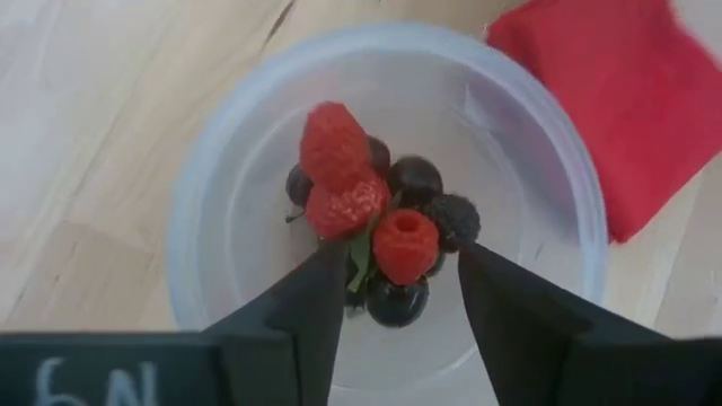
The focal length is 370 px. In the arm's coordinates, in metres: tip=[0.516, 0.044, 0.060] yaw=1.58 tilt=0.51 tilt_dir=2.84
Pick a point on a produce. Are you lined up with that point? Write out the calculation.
Produce: pixel (378, 226)
Going straight down, the gripper lands at: (393, 263)
Error right in the image ≈ -0.003 m
Error up in the image ≈ 0.012 m
Image right, in the arm's axes = (cos(yaw), sin(yaw)) = (cos(1.58), sin(1.58)) = (-0.009, 1.000)
Image up, in the arm's axes = (-sin(yaw), cos(yaw)) = (-1.000, -0.009)
Move = error right × image right + error up × image up = -0.003 × (-0.009, 1.000) + 0.012 × (-1.000, -0.009) = (-0.012, -0.003) m
New position = tip + move = (0.516, 0.044) + (-0.012, -0.003) = (0.504, 0.041) m
Distance to move = √((-0.012)² + (-0.003)²) = 0.012 m
Lined up (within 0.02 m)? 0.012 < 0.02, so yes
